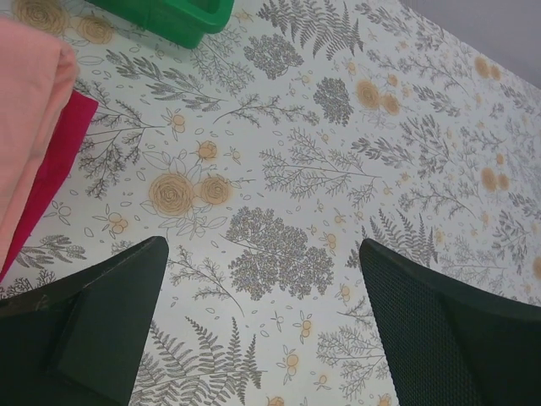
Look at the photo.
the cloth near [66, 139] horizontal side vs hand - left
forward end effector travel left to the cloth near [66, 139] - 121 mm
